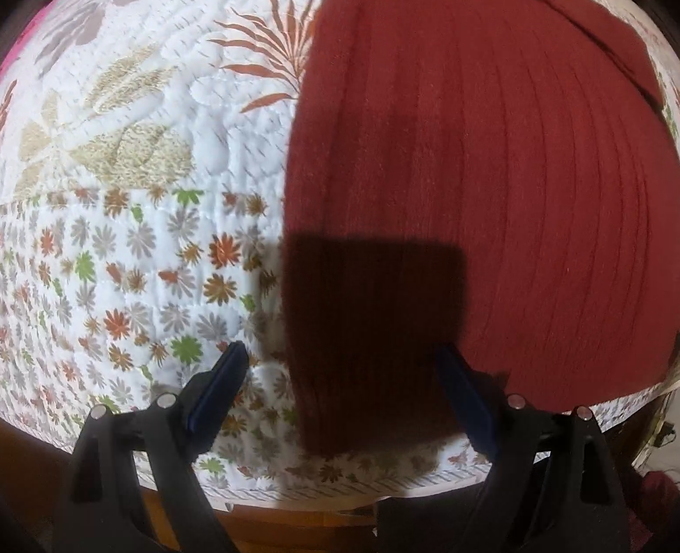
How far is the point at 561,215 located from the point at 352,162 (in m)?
0.117

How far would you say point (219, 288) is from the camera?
94 millimetres

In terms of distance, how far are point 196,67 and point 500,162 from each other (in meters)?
0.147

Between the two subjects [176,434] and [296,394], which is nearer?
[176,434]

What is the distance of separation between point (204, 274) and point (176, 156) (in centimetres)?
4.9

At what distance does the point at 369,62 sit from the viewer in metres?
0.092

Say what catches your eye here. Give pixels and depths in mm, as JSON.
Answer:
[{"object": "quilted floral bedspread", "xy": [134, 234], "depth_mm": 84}]

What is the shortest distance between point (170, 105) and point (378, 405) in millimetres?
159

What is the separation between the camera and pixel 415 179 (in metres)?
0.099

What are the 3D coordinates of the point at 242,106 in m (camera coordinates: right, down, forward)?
(-0.039, -0.068, 0.087)

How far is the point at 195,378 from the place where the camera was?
0.076 meters

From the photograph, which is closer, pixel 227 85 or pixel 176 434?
pixel 176 434

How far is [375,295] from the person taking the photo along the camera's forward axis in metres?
0.102

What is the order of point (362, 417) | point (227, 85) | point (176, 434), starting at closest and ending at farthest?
point (176, 434) < point (227, 85) < point (362, 417)

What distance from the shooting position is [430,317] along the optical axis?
0.105 m

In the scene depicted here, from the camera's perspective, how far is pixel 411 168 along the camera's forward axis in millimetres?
98

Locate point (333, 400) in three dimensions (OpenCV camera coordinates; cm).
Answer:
(-0.3, 5.2, 10.5)

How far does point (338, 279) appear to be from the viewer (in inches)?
3.92
